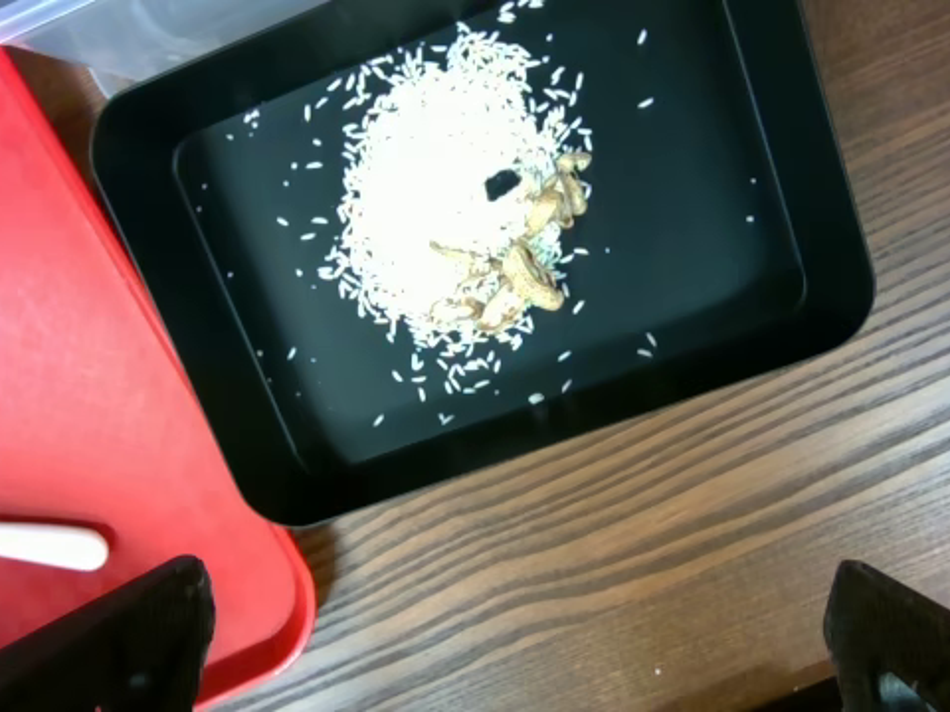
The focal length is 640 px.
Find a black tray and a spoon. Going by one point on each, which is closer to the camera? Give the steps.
Black tray: pixel (747, 289), depth ≈ 28.2 cm
Spoon: pixel (52, 544), depth ≈ 31.1 cm
Compare the depths: 28.2 < 31.1
Answer: black tray
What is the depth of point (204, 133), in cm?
28.0
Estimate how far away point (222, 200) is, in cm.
28.4
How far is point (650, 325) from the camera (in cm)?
28.6
